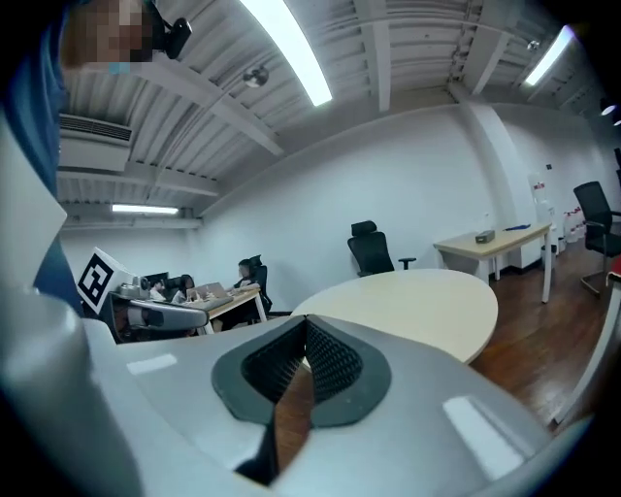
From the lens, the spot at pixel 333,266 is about 185 cm away.
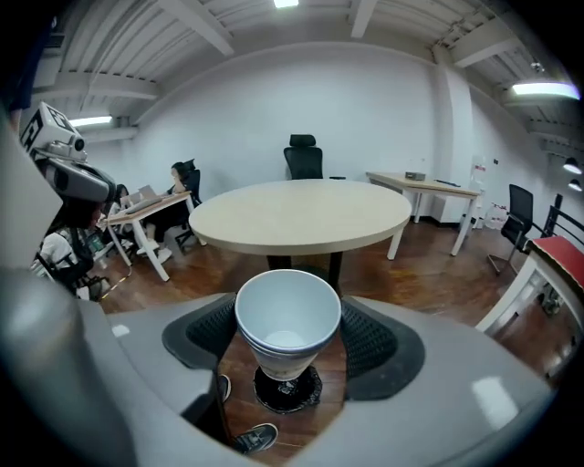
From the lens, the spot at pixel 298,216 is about 35 cm away.
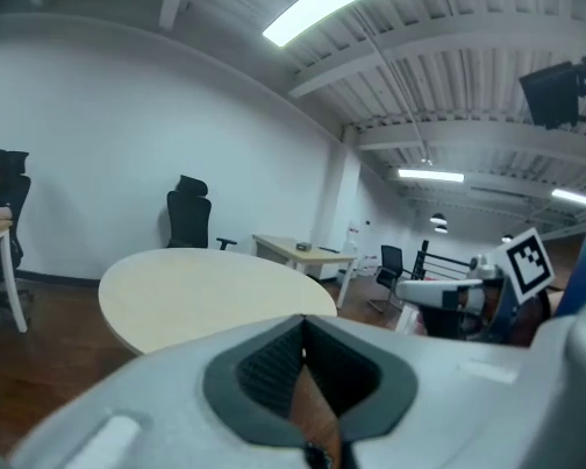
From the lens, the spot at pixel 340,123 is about 234 cm away.
